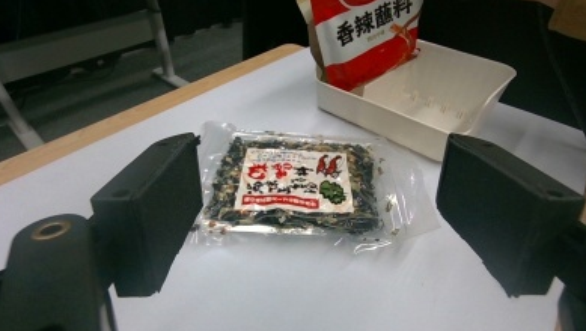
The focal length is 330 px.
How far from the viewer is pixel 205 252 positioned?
30.2cm

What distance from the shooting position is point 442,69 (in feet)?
1.54

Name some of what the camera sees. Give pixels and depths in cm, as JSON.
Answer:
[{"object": "tray", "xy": [446, 101], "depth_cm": 48.6}, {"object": "spice packet", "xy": [294, 187], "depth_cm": 34.5}]

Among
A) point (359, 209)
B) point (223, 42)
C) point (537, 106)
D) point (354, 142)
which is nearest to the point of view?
point (359, 209)

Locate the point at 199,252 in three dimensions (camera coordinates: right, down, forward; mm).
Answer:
(-86, 80, 302)

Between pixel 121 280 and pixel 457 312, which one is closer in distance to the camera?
pixel 121 280

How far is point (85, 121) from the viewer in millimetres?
1602

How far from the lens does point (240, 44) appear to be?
243.6cm

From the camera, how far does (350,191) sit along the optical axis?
13.61 inches

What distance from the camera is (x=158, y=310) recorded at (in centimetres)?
26.0

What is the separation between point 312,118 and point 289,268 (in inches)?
9.84

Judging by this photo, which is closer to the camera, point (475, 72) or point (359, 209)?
point (359, 209)

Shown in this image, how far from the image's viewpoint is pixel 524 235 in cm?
7.4

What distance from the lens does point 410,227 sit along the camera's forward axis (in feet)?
1.04

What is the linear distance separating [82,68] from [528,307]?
2303 mm

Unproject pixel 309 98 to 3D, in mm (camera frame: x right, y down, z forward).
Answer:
(27, -107, 523)

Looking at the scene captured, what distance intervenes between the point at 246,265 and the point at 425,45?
395 millimetres

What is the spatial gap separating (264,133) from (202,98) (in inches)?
5.81
